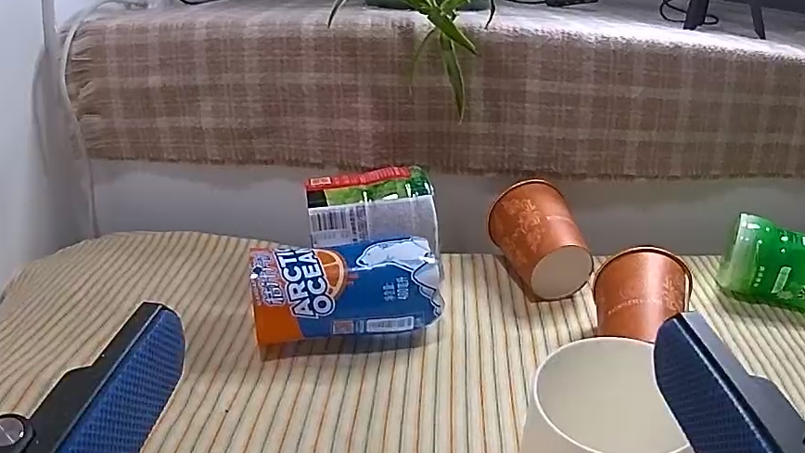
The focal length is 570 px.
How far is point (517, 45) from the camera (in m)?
0.473
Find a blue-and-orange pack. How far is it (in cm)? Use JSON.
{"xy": [383, 286], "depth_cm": 35.0}
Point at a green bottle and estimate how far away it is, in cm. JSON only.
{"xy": [774, 265], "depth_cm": 38.6}
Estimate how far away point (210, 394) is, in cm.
30.8
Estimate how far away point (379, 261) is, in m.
0.357
